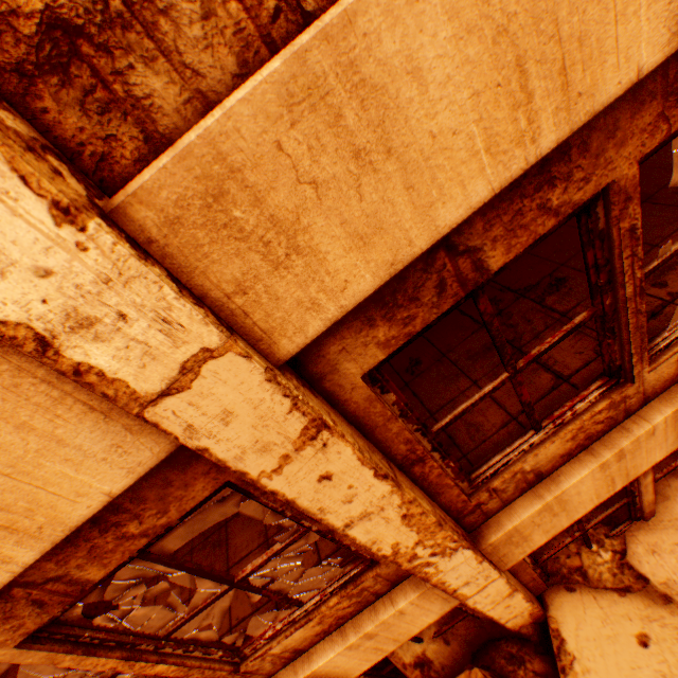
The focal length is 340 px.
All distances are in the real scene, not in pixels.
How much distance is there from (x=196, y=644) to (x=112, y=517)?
1567 mm

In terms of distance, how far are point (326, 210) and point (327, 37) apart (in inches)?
15.4

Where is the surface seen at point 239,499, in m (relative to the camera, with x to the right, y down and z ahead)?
(-1.26, 2.04, 4.30)

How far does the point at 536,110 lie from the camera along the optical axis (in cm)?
106

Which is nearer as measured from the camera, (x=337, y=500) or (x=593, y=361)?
(x=337, y=500)

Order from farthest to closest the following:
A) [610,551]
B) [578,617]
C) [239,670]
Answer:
[610,551] > [578,617] > [239,670]

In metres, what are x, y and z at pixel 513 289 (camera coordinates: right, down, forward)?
(2.07, -0.59, 4.03)

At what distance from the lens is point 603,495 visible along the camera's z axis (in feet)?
9.11

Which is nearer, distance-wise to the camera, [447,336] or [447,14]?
[447,14]

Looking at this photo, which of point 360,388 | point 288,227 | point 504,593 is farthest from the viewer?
point 504,593

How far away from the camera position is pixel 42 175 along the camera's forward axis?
715 mm

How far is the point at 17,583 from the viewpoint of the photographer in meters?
1.47

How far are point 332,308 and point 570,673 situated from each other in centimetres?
430

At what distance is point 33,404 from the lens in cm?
100

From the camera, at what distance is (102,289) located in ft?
2.79

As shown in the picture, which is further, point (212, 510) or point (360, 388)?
point (212, 510)

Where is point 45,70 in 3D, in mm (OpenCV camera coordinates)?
(-675, -617, 779)

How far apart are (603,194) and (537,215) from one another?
1.29 ft

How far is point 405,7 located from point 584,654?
5.00 m

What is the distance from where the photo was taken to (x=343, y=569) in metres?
2.49

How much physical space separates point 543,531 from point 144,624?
2.98 m

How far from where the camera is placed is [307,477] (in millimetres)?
1426

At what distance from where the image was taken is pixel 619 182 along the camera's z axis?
1.45 meters
